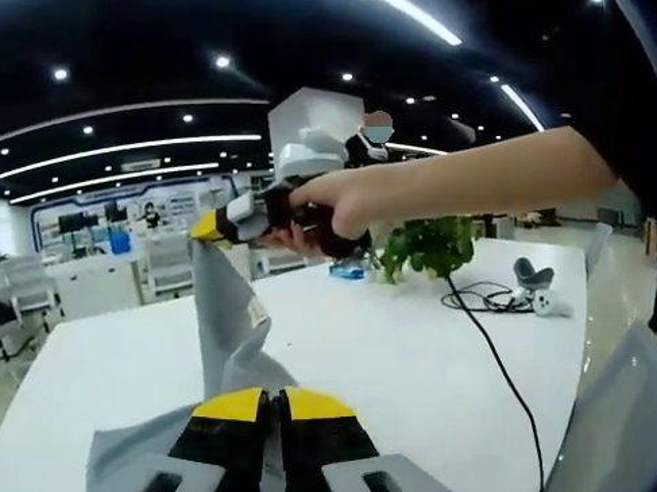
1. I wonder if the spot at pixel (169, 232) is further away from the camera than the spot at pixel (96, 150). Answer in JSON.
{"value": false}
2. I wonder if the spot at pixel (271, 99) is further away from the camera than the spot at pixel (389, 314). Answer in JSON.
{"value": true}
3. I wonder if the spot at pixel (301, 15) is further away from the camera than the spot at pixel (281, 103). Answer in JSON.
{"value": false}
